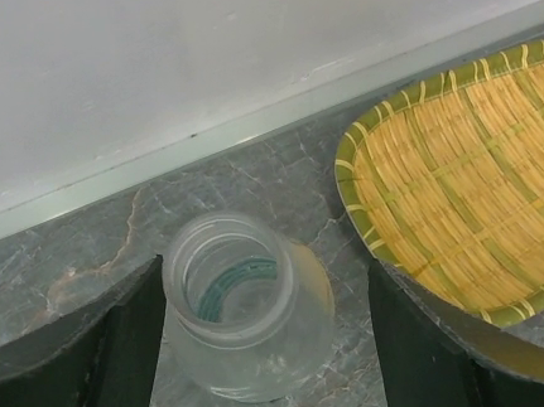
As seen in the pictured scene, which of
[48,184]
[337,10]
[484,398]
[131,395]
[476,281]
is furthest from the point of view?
[48,184]

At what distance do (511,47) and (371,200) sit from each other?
0.158 m

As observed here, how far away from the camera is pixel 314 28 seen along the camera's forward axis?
34.3cm

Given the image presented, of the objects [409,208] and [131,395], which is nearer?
[131,395]

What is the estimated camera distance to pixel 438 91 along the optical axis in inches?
13.88

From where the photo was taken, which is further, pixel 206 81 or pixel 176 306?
pixel 206 81

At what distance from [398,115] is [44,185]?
0.264 metres

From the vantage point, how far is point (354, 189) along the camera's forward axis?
32.5cm

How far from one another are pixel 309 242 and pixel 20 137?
205 millimetres

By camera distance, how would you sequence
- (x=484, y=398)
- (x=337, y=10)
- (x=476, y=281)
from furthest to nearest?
(x=337, y=10) → (x=476, y=281) → (x=484, y=398)

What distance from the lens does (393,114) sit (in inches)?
13.67

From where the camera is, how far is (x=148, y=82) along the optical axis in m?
0.323

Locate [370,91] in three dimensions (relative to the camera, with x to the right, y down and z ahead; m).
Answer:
(0.080, -0.091, 0.398)

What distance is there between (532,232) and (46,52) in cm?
32.2

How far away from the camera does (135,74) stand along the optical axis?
12.30 inches

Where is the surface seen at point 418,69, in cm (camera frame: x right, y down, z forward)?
(12.1, -11.1, 40.7)

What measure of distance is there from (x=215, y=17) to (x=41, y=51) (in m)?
0.100

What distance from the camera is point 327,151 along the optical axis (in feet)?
1.221

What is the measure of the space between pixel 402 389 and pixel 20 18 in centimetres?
24.4

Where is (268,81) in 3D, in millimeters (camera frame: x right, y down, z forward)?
(-3, -94, 378)

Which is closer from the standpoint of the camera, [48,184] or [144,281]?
[144,281]

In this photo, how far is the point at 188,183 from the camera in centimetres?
36.7

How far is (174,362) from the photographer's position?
0.323m
